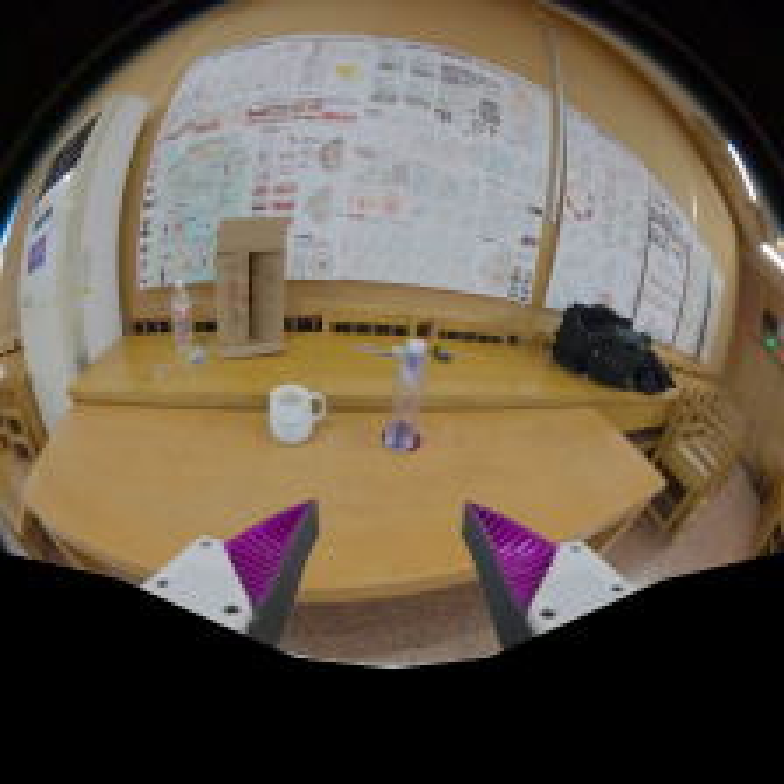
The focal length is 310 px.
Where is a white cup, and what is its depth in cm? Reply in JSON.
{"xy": [292, 418], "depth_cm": 56.7}
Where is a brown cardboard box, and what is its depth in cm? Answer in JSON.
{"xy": [250, 250], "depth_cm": 75.6}
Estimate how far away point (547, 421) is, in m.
0.830
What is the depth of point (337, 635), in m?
0.800
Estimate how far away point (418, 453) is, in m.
0.645
